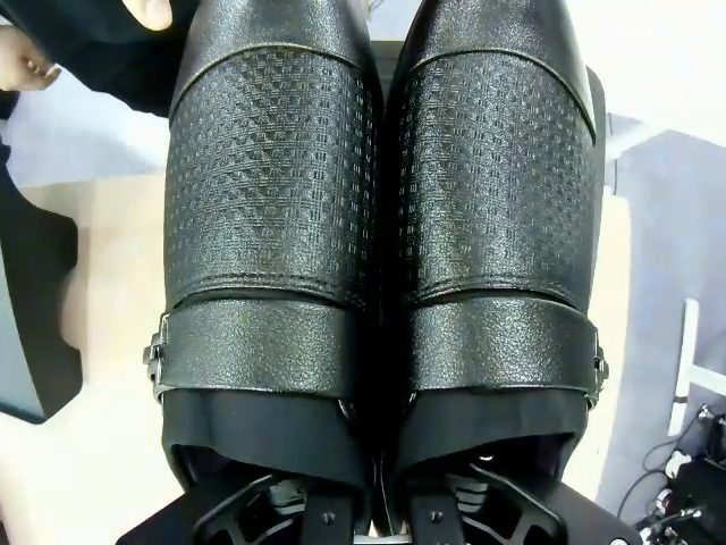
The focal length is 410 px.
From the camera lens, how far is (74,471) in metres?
0.33

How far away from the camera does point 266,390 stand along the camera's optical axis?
9.1 centimetres

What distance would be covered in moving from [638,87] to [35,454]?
0.78m

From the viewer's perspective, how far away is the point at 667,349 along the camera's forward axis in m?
1.13

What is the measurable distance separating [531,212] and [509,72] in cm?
4.2

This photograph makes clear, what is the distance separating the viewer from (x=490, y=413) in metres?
0.09

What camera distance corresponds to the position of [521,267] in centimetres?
9.8

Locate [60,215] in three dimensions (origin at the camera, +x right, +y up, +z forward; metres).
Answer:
(-0.273, 0.059, 0.295)

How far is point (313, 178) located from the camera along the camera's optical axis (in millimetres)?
104

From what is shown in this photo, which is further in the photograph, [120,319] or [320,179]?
[120,319]

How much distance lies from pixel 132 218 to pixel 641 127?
76.3cm

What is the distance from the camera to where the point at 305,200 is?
0.10m

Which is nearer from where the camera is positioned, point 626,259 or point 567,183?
point 567,183

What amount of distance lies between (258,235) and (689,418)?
5.580 ft

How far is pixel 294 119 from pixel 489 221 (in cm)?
5.8

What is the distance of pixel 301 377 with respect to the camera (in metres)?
0.09

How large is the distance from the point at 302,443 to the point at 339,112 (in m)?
0.09

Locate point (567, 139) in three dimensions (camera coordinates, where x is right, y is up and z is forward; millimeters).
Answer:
(60, 41, 105)

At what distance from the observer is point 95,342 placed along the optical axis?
322 mm

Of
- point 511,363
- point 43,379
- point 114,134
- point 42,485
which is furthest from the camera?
point 114,134

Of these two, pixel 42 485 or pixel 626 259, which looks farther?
pixel 42 485

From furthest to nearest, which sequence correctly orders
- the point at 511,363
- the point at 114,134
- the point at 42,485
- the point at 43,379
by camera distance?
the point at 114,134 → the point at 42,485 → the point at 43,379 → the point at 511,363

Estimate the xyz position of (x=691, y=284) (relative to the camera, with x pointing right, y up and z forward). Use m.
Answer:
(1.156, -0.013, 1.122)
